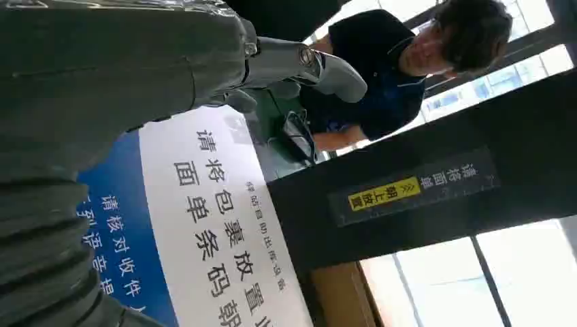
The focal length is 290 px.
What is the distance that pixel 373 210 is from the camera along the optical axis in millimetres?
390

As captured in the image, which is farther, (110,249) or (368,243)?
(368,243)

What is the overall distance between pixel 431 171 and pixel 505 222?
0.10m

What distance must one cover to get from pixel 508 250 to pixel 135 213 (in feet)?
12.08

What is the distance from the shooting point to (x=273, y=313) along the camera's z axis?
1.224 ft

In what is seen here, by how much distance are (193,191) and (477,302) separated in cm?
375.6

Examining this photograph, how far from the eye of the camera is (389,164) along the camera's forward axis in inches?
14.86

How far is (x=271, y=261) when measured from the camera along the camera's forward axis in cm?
40.6

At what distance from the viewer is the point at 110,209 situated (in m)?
0.24

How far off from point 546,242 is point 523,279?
43.3 cm

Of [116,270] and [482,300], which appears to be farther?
[482,300]

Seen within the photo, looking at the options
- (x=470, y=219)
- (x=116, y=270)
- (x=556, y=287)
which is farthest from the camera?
(x=556, y=287)

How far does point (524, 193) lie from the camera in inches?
12.39

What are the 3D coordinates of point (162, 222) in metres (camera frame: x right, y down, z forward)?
(-0.123, 0.054, 0.275)

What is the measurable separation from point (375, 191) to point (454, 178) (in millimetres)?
96

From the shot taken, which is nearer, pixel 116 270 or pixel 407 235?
pixel 116 270

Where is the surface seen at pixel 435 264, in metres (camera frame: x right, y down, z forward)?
(1.594, 1.120, 3.255)

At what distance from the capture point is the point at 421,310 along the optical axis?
3.32 m

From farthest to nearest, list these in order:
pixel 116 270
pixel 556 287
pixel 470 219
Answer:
pixel 556 287 > pixel 470 219 > pixel 116 270

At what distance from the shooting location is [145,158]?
0.28m

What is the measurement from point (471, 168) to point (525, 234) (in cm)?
341.5

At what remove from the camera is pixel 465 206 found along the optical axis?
1.118ft

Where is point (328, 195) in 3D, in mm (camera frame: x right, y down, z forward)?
(50, 43, 417)
